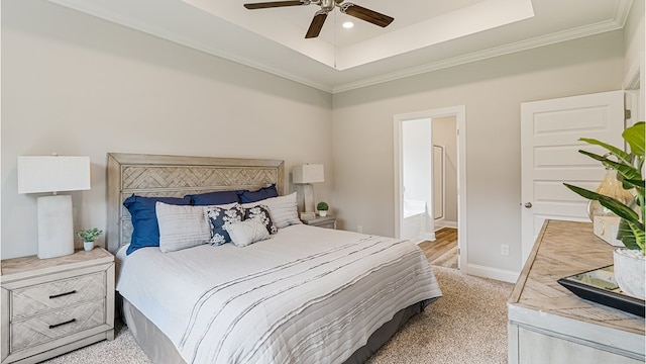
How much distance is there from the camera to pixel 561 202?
3.08m

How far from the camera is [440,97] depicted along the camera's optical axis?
156 inches

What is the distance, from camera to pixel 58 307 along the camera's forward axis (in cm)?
207

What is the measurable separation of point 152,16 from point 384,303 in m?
3.18

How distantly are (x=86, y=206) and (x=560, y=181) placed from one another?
4.55 meters

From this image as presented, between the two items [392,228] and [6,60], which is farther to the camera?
[392,228]

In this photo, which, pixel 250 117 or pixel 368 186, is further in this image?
pixel 368 186

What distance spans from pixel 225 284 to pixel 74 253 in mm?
1537

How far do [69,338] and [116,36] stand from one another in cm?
252

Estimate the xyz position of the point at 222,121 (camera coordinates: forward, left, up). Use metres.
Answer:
(3.58, 1.21, 0.72)

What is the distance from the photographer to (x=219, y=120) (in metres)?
3.55

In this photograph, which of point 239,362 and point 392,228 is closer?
point 239,362

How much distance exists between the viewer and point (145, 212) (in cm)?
262

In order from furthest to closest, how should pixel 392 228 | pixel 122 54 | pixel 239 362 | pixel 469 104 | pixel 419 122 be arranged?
pixel 419 122 → pixel 392 228 → pixel 469 104 → pixel 122 54 → pixel 239 362

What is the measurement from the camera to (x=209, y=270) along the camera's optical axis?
1.94 meters

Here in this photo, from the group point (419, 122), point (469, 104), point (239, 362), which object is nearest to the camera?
point (239, 362)

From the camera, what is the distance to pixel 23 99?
7.50ft

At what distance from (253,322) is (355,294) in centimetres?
72

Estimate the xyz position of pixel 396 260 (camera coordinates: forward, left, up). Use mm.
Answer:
(2332, -573, -613)

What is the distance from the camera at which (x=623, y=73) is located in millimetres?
2852

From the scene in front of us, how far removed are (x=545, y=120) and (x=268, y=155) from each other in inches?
129

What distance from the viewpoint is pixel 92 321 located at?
87.1 inches

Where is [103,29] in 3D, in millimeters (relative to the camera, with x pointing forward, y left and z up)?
(2666, 1966, 1360)
